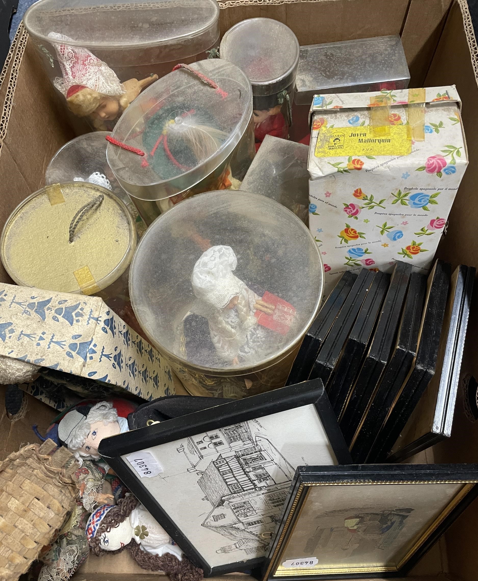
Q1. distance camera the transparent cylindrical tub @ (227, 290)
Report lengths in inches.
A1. The transparent cylindrical tub @ (227, 290) has a depth from the camera of 16.7 inches.

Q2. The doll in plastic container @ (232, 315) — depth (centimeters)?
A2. The doll in plastic container @ (232, 315) is at a depth of 43.5 centimeters.

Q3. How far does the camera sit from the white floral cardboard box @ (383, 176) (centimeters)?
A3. Measured from the camera, the white floral cardboard box @ (383, 176) is 40.7 centimeters away.

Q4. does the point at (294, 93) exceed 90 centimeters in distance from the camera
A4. No.

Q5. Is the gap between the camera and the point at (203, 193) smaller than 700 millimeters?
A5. Yes.

